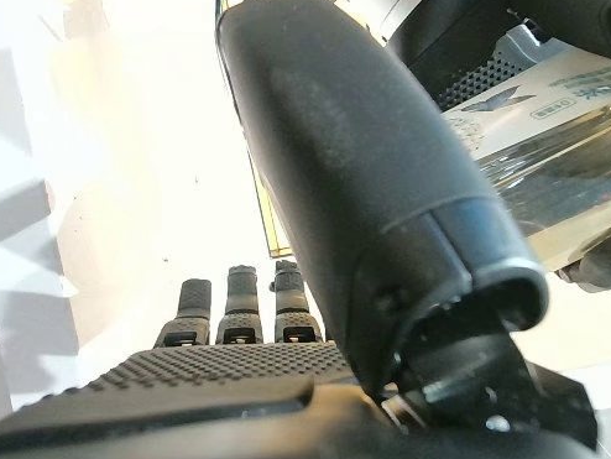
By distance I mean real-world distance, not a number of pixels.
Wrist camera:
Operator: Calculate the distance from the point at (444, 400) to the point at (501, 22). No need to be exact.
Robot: approximately 6 inches
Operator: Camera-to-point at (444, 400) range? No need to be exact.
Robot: approximately 2 inches
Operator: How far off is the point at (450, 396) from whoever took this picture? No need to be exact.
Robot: approximately 2 inches
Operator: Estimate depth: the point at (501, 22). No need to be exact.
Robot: approximately 6 inches
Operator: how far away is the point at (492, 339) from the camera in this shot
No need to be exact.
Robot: approximately 2 inches
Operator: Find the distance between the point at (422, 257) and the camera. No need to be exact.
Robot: approximately 2 inches
